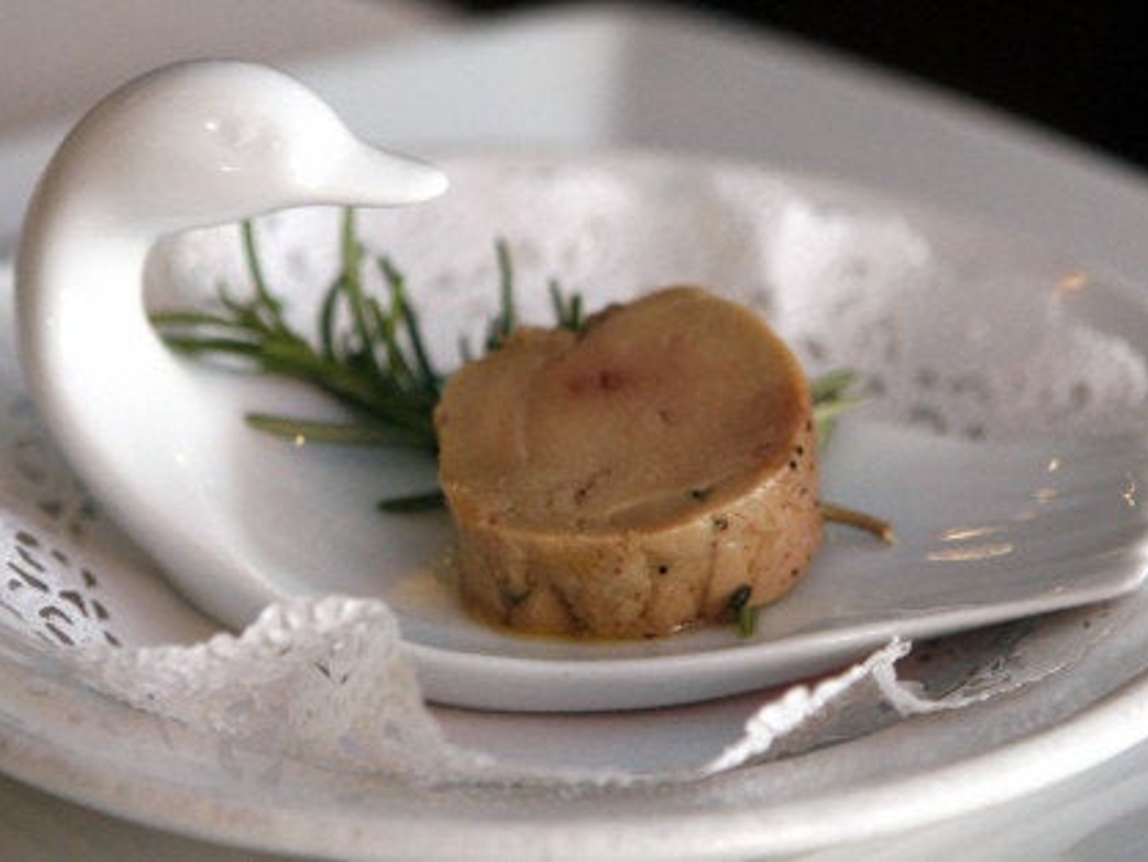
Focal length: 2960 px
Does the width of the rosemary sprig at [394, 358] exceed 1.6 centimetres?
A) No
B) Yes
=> B) Yes
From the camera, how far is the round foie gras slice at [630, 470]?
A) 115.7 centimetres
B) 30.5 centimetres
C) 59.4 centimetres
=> B) 30.5 centimetres
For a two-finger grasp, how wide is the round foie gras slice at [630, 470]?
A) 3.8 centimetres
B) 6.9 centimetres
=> A) 3.8 centimetres
